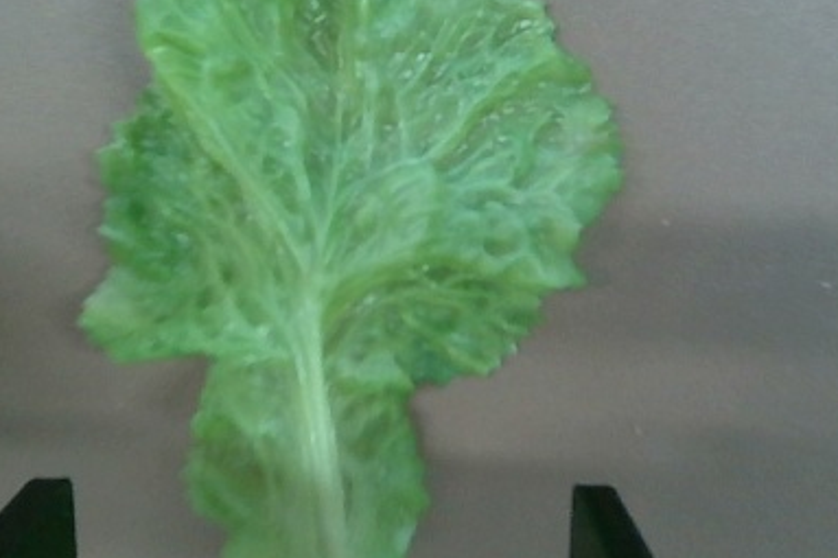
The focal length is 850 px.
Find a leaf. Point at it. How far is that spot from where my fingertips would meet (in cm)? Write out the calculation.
Where the fingertips would meet: pixel (330, 504), depth: about 16.4 cm
Leaf: pixel (348, 248), depth: about 18.5 cm
Ahead = object depth - fingertip depth = 18.5 - 16.4 = 2.1 cm
Right of the fingertips: about 0.3 cm
Down from the fingertips: about -4.8 cm
Total distance = sqrt(ahead^2 + right^2 + down^2) = sqrt(2.1^2 + 0.3^2 + (-4.8)^2) = 5.2 cm
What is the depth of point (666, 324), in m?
0.207
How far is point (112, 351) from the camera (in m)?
0.191
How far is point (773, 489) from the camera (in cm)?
21.3
